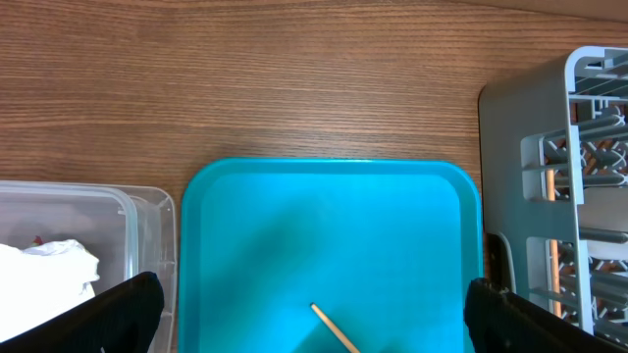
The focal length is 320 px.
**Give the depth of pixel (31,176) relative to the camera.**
~28.7 centimetres

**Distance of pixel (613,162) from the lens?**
~35.0 centimetres

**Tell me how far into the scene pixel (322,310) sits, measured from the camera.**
~31.6 centimetres

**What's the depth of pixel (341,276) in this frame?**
~32.2 centimetres

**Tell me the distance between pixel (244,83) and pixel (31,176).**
~21.2 centimetres

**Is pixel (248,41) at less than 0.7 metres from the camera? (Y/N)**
Y

